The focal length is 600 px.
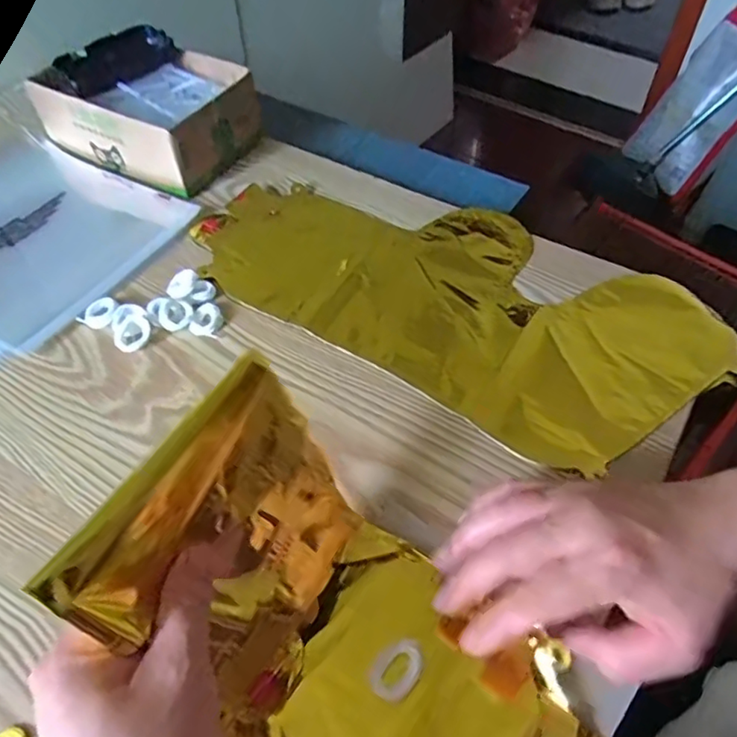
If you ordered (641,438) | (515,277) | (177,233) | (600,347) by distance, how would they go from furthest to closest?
(177,233) > (515,277) > (600,347) > (641,438)

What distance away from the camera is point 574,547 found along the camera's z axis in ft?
0.868

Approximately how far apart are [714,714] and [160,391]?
1.572 ft

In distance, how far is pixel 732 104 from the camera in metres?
1.738

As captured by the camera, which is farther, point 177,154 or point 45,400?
point 177,154

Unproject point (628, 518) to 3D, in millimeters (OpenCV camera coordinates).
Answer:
(119, 69, 270)

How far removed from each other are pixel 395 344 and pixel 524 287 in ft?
0.415

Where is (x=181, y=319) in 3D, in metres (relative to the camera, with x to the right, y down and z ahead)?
(-0.144, -0.038, 0.465)

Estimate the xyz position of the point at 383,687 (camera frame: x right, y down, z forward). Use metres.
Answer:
(0.008, 0.159, 0.295)

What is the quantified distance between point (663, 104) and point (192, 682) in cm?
201.4

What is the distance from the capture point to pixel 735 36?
1.768m

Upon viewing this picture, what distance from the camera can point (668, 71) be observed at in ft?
7.906

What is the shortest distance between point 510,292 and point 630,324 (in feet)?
0.310

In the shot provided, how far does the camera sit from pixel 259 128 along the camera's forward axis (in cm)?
62.5

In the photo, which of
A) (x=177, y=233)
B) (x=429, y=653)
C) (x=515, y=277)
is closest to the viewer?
(x=429, y=653)

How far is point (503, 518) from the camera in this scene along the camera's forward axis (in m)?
0.297

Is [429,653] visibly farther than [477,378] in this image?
No

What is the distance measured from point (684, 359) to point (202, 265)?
1.273 ft

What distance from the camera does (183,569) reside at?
0.259m

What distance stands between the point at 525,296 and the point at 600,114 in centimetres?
234.9

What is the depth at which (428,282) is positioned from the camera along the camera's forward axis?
19.09 inches

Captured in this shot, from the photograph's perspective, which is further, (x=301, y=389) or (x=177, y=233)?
(x=177, y=233)

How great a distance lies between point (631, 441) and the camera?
388mm
